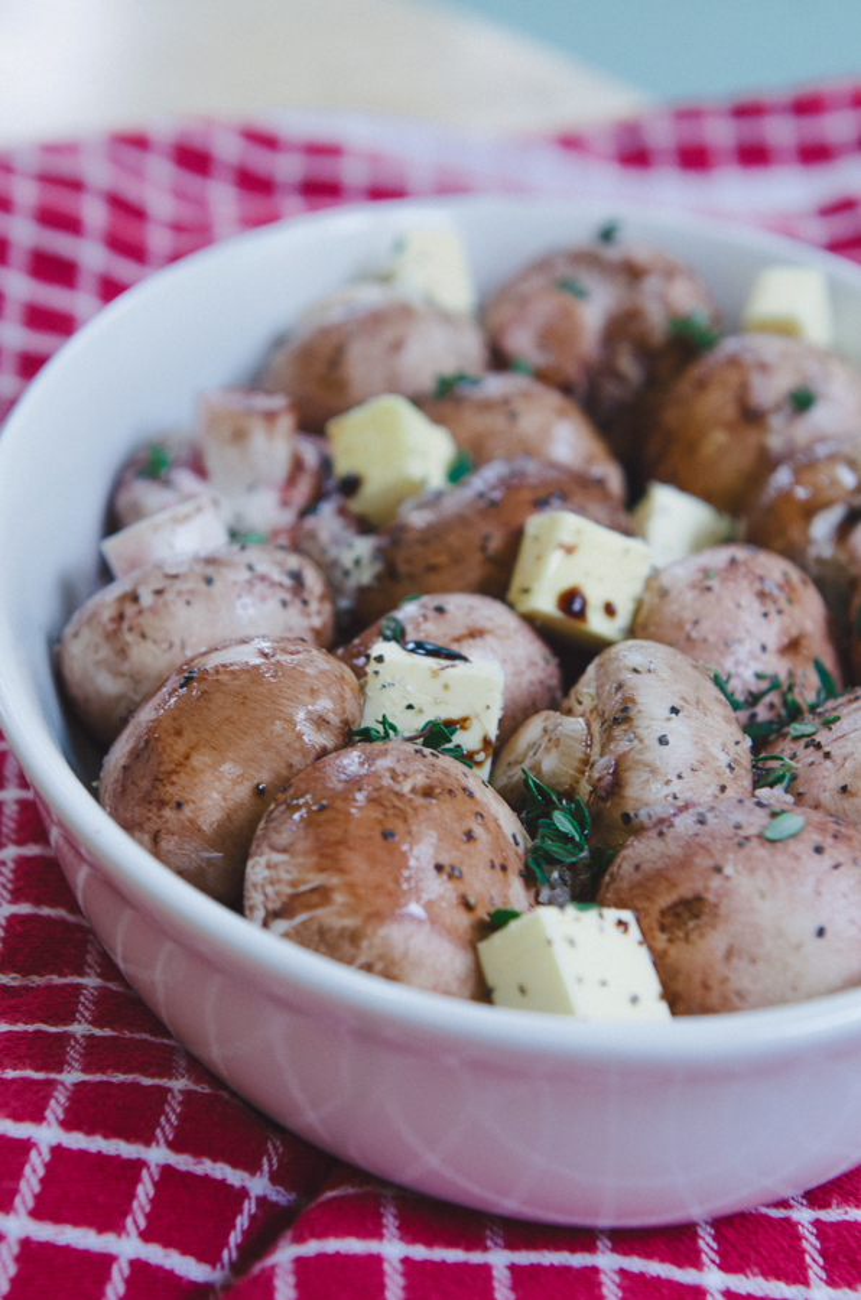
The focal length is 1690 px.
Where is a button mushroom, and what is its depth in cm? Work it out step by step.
Location: (387, 865)
Opposite edges: (254, 839), (529, 891)
Size in the image = √((529 − 254)² + (891 − 839)²) = 280 px
Physical size ≈ 4.1 cm
Distance from the camera = focal length × physical size ÷ size in the image = 1690 × 4.1 ÷ 280 = 24.7 cm
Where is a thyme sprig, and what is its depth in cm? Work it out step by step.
Location: (559, 841)
Opposite edges: (525, 769), (582, 893)
Size in the image = √((582 − 525)² + (893 − 769)²) = 136 px
Physical size ≈ 2.2 cm
Distance from the camera = focal length × physical size ÷ size in the image = 1690 × 2.2 ÷ 136 = 27.3 cm
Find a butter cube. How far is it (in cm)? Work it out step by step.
Location: (574, 965)
Opposite edges: (478, 949), (658, 980)
Size in the image = √((658 − 478)² + (980 − 949)²) = 183 px
Physical size ≈ 2.6 cm
Distance from the camera = focal length × physical size ÷ size in the image = 1690 × 2.6 ÷ 183 = 24.0 cm
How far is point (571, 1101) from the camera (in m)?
0.23
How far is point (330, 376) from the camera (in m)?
0.38
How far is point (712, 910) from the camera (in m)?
0.25
